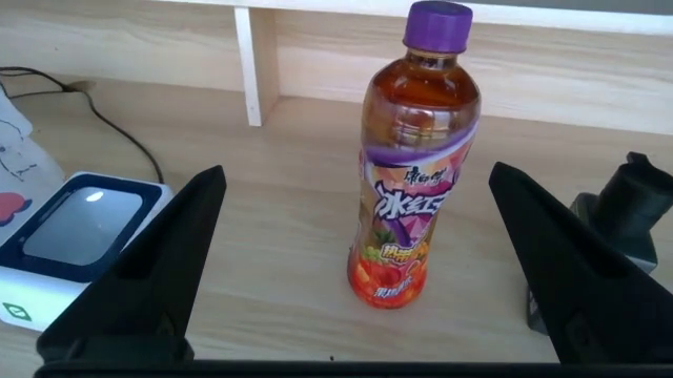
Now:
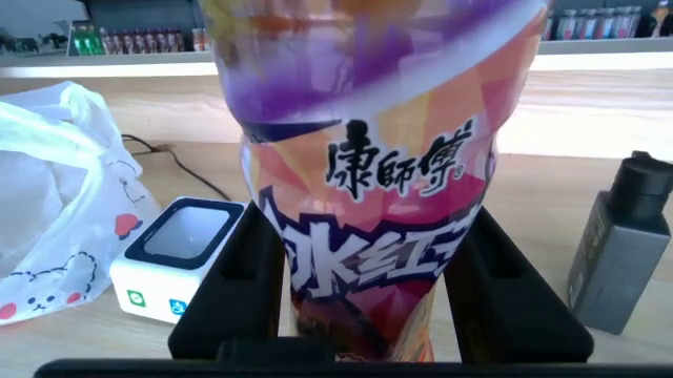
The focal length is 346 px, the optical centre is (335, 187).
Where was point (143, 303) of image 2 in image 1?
[28, 318]
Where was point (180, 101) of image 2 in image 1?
[93, 27]
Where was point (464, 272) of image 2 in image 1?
on the gripper
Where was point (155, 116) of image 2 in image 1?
[62, 44]
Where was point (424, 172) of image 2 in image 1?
moved
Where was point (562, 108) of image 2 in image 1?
[540, 68]
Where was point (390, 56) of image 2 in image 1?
moved
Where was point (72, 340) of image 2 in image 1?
out of view
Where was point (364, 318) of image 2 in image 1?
moved
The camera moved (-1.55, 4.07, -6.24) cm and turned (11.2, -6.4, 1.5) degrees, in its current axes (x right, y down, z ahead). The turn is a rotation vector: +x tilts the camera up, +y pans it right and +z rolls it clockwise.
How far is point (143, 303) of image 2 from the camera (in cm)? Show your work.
Match in image 1: (28, 318)
Lens distortion: small
Without the rotation = (28, 318) rotated by (-11.2, 6.4, -1.5) degrees = (70, 394)
Disparity in y = 394 - 303 = 91 px
Pixels from centre = 394 - 187 = 207 px
Depth = (focal length * move down - pixels from centre * move ahead) / disparity = (346 * 4.07 - 207 * (-6.24)) / 91 = (1408.22 - (-1291.68)) / 91 = 2699.9 / 91 = 29.7 cm
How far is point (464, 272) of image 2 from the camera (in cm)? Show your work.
Match in image 1: it moves with the camera, so can't triangulate
Estimated depth: about 9.0 cm
